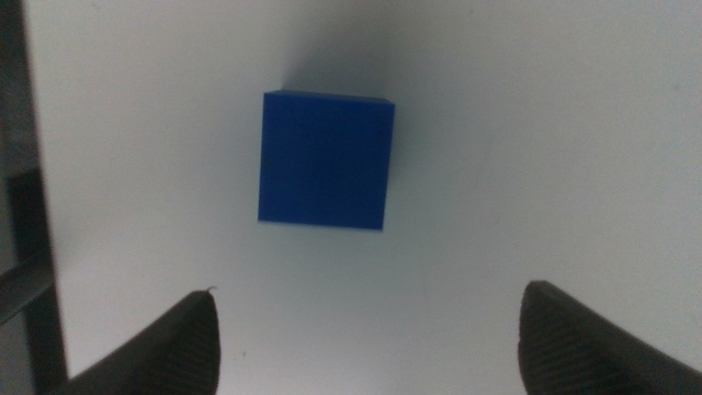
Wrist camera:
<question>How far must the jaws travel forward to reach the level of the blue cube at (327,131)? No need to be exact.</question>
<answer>8 centimeters</answer>
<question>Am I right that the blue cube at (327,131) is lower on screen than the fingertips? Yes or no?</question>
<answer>no</answer>
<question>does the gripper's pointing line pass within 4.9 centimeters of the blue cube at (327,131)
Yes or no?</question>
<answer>yes</answer>
